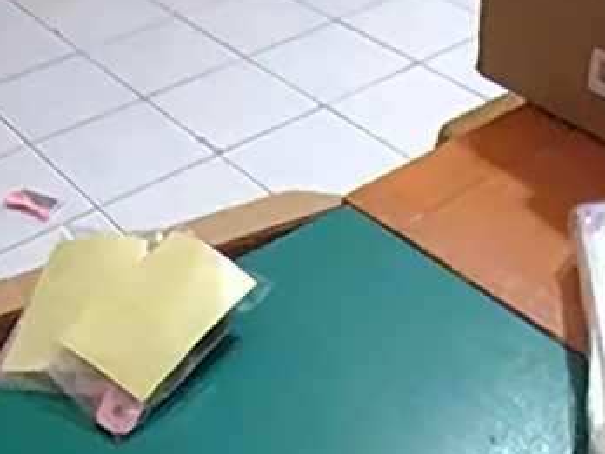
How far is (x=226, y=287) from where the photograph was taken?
508 mm

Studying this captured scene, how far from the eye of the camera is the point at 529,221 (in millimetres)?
590

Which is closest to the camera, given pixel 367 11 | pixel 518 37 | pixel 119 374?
pixel 119 374

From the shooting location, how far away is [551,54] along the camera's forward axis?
25.65 inches

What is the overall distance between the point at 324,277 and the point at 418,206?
0.350 ft

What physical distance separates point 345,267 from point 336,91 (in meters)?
1.781

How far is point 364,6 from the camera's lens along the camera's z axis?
8.578 ft

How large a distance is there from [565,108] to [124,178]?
5.028 ft

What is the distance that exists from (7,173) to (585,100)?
5.383 ft

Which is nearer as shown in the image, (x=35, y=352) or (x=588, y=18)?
(x=35, y=352)

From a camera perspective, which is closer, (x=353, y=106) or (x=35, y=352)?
(x=35, y=352)

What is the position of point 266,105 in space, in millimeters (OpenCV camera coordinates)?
(-79, -269, 2155)

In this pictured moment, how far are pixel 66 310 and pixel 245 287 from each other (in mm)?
95

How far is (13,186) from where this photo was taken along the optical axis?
205.2 centimetres

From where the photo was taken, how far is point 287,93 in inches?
84.24

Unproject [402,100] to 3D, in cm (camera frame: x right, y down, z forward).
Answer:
(22.7, -29.0, 225.2)

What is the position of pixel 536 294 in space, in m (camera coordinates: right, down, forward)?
(0.127, 0.037, 0.544)

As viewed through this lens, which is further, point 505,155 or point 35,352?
point 505,155

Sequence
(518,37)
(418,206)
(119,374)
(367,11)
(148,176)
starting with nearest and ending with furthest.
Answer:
(119,374), (418,206), (518,37), (148,176), (367,11)

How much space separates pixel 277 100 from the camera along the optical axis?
7.070 feet

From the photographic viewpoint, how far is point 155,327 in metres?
0.487

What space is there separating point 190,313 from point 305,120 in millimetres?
1665

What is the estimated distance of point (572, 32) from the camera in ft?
2.076
